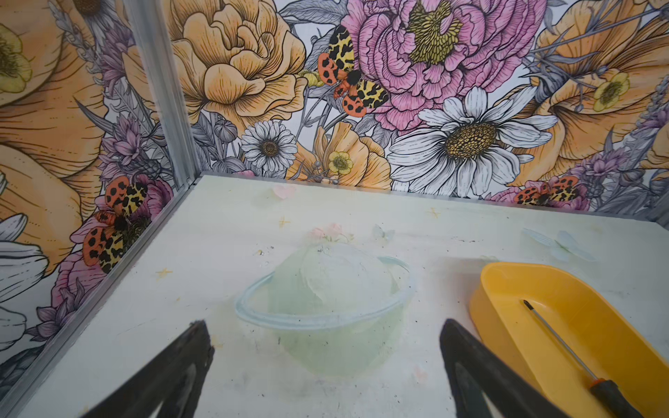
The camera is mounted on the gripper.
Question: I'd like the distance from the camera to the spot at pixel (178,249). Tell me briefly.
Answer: 15.6 inches or so.

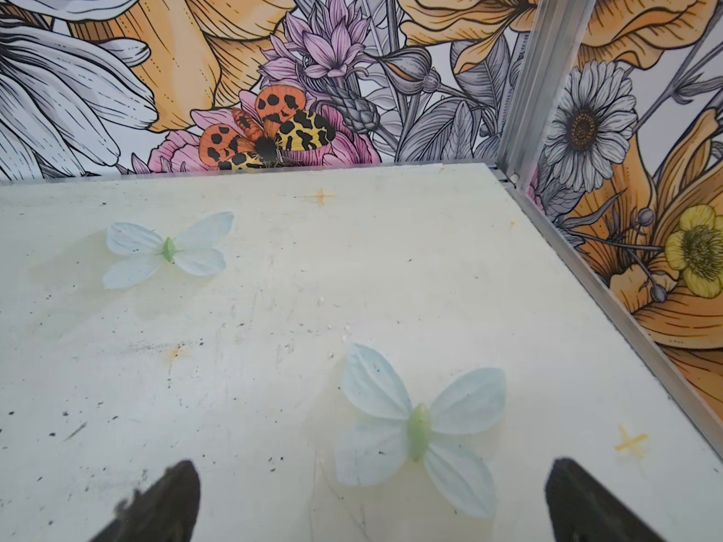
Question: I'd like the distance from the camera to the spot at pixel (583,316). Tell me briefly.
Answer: 10.8 inches or so.

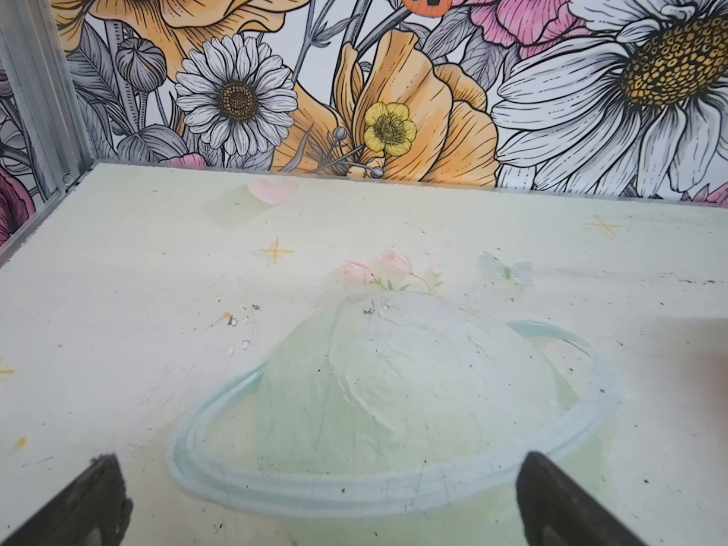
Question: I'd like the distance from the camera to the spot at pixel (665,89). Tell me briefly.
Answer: 17.3 inches or so.

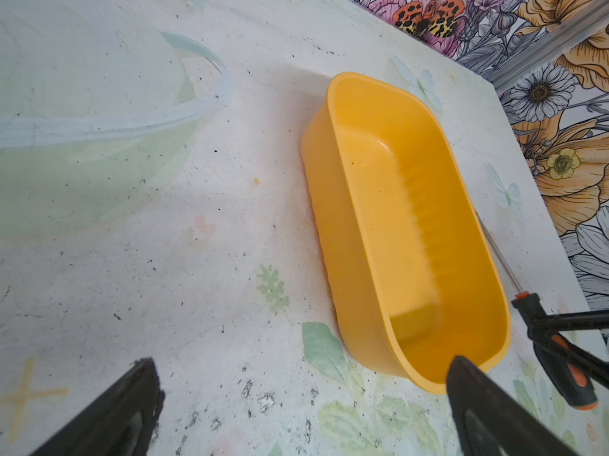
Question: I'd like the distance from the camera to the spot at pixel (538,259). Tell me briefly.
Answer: 20.0 inches or so.

